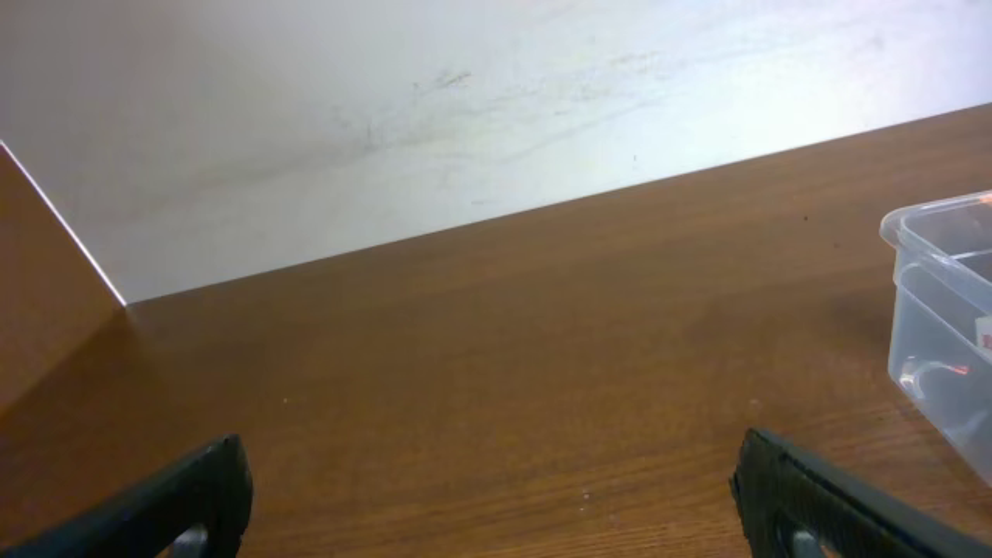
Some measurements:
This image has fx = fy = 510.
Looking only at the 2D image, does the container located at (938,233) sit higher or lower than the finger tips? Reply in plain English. In the 2D image, the container located at (938,233) appears higher than the finger tips.
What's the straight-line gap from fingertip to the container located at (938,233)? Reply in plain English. It measures 284 millimeters.
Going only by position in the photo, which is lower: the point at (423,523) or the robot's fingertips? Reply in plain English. The point at (423,523) is lower in the photo.
